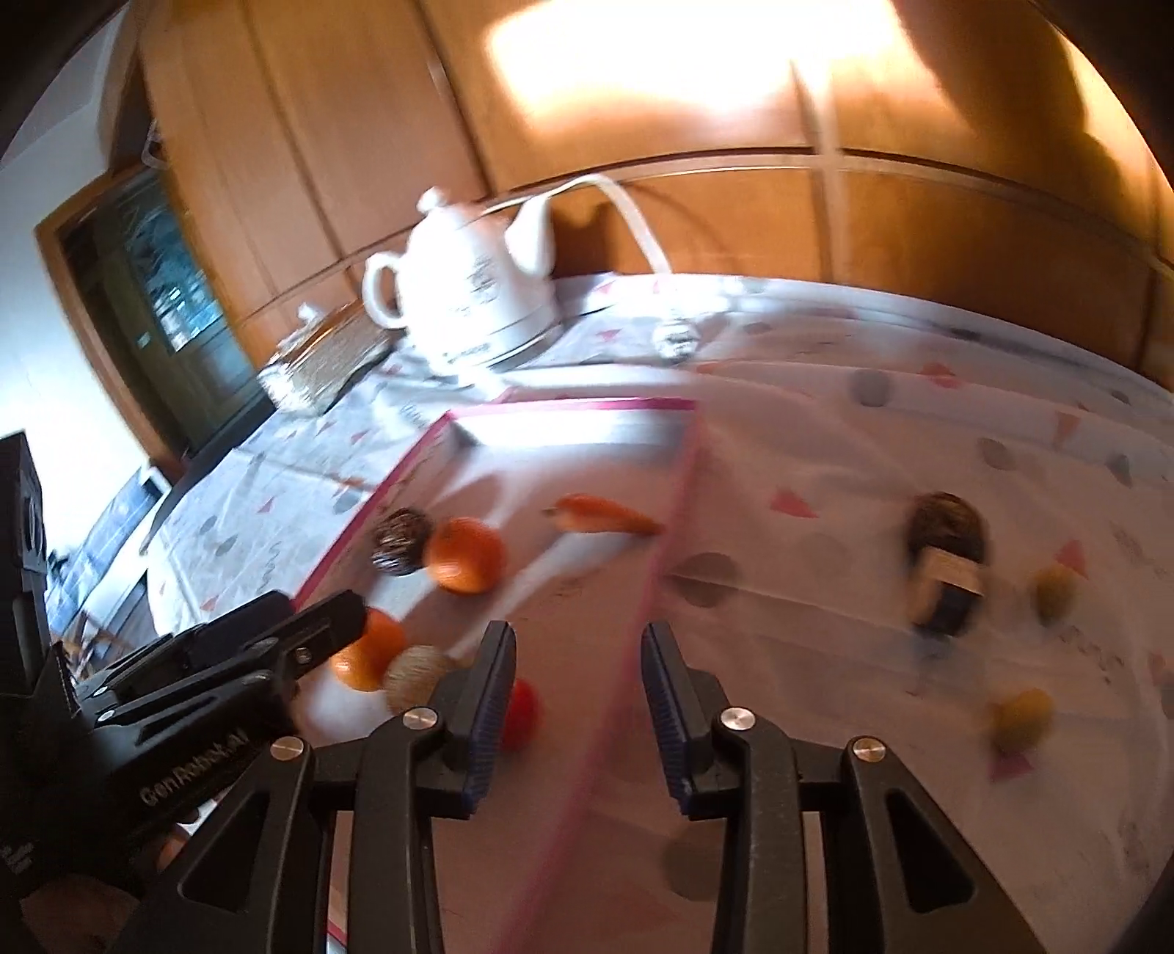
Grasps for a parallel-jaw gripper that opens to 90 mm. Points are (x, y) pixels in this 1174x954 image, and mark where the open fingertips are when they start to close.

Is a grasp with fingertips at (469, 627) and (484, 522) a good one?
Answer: Yes

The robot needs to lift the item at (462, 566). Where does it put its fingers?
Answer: [[412, 578], [541, 564]]

